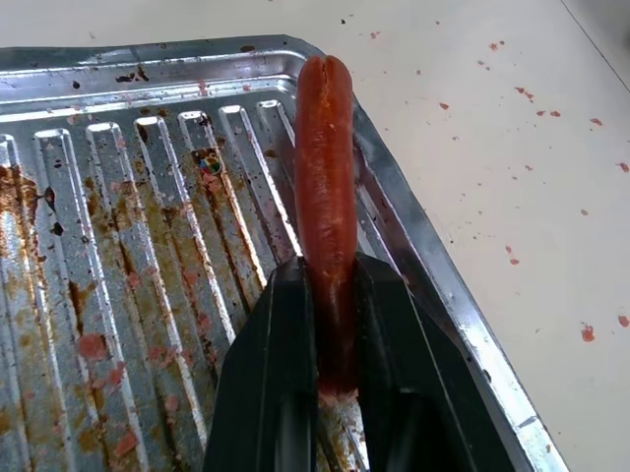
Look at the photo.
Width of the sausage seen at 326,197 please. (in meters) 0.015
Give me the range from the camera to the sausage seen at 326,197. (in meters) 0.096
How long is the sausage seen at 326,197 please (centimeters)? 9.0
